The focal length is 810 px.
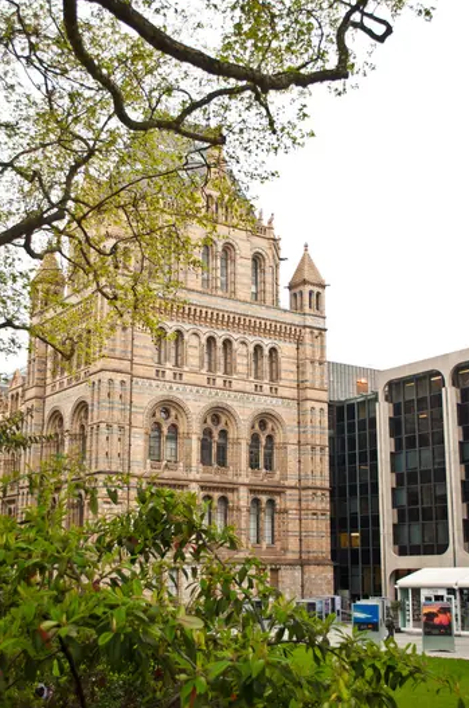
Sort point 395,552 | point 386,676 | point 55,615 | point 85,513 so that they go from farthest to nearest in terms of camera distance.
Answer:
point 395,552, point 85,513, point 386,676, point 55,615

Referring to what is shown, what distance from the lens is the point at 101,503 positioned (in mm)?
40865

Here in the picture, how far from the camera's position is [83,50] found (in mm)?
12367

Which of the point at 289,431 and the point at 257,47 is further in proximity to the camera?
the point at 289,431

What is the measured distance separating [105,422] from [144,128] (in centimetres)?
3164

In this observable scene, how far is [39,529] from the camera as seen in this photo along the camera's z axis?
528 centimetres

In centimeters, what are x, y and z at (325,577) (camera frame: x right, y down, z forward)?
(578, 1410, 5098)

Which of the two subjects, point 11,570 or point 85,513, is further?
point 85,513

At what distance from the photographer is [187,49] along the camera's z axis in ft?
37.4

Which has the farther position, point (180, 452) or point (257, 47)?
point (180, 452)

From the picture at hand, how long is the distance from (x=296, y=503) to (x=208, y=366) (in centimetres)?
1030

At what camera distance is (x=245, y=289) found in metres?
52.9

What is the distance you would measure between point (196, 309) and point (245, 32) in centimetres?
3573

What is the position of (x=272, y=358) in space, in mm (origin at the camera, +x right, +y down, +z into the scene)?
(2481, 269, 53436)

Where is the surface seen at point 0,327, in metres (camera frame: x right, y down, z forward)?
(-5.27, -0.61, 18.22)

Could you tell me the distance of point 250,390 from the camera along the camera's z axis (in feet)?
167

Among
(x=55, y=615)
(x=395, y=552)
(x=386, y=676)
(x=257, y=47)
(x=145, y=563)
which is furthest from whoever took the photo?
(x=395, y=552)

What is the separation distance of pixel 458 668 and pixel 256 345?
1276 inches

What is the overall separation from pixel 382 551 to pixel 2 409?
3170 centimetres

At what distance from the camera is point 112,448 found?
44007 millimetres

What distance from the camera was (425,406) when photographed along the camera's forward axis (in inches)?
2021

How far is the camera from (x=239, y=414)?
164 feet

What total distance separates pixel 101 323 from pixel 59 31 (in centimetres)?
899
